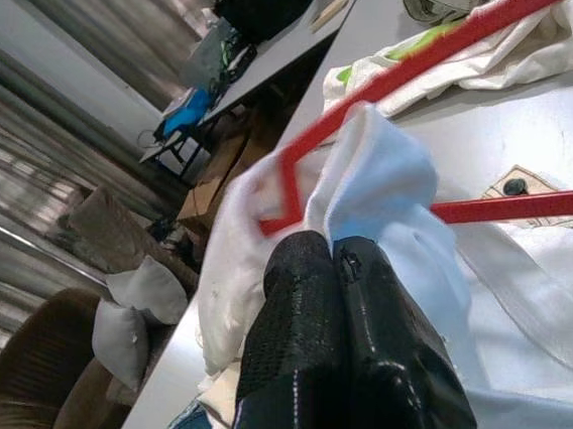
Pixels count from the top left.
<question>What is the depth value of point 138,347 in mm?</question>
<answer>It's 1130 millimetres away.</answer>
<question>Give the depth of point 122,375 relative to the camera. Answer in mm.</question>
<answer>Estimated at 1136 millimetres.</answer>
<question>How far away from the viewer does point 128,231 sit in mm?</question>
<answer>Its depth is about 1219 millimetres.</answer>
